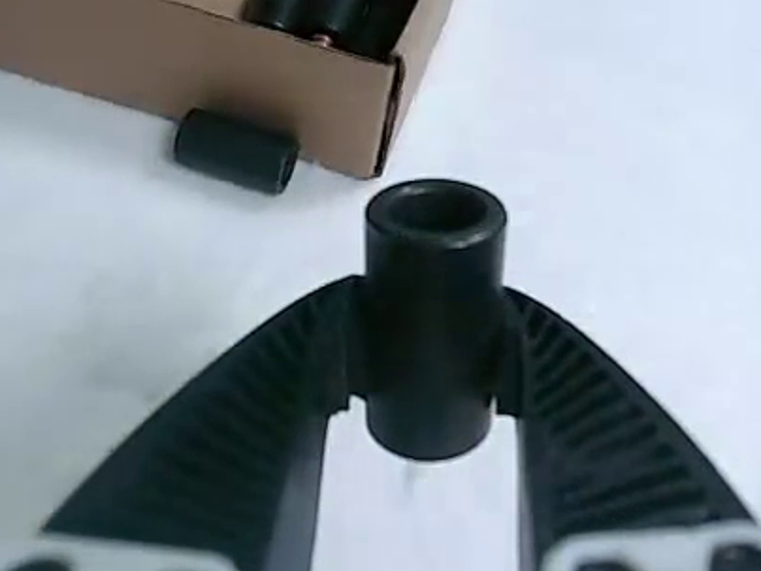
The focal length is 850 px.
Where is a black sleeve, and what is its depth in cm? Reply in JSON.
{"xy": [434, 313], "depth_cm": 12.0}
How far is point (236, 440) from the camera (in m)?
0.096
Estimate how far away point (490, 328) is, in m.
0.125
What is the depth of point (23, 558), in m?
0.076
